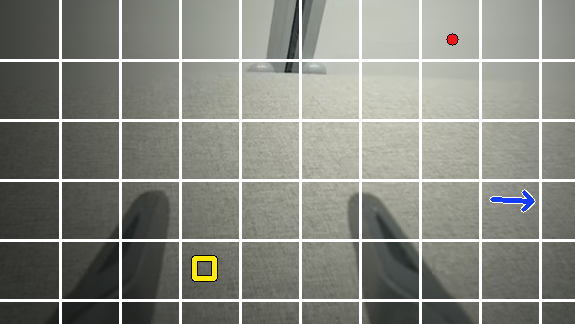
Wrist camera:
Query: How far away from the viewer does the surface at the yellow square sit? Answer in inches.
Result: 7.2 in
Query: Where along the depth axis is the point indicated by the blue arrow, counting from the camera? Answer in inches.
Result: 9.8 in
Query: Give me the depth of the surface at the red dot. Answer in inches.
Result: 28.6 in
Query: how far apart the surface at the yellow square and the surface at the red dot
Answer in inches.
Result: 25.6 in
